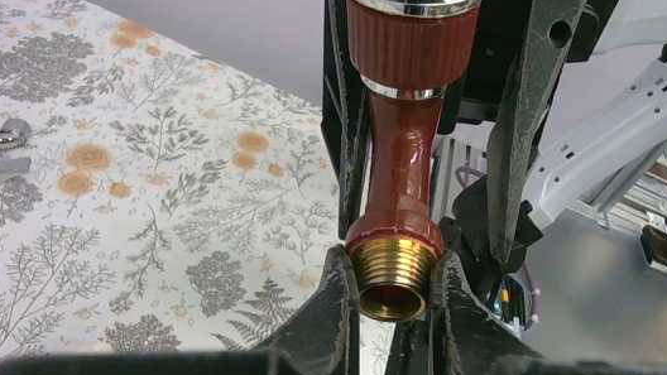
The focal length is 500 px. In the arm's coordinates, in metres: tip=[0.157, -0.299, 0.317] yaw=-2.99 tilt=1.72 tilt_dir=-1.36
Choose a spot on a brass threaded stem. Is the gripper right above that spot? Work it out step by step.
Brass threaded stem: pixel (393, 265)
Where the gripper would land: (401, 266)
Error right in the picture ~ -0.007 m
Error up in the picture ~ -0.015 m
Picture right, in the arm's axes = (cos(yaw), sin(yaw)) = (cos(-2.99), sin(-2.99)) = (-0.989, -0.151)
Picture up, in the arm's axes = (-sin(yaw), cos(yaw)) = (0.151, -0.989)
Move = error right * picture right + error up * picture up = -0.007 * (-0.989, -0.151) + (-0.015) * (0.151, -0.989) = (0.005, 0.016) m
Target = tip + move = (0.157, -0.299) + (0.005, 0.016) = (0.162, -0.283) m
Distance to move = sqrt(0.005**2 + 0.016**2) = 0.017 m
Lined up (within 0.02 m)? 0.017 < 0.02, so yes
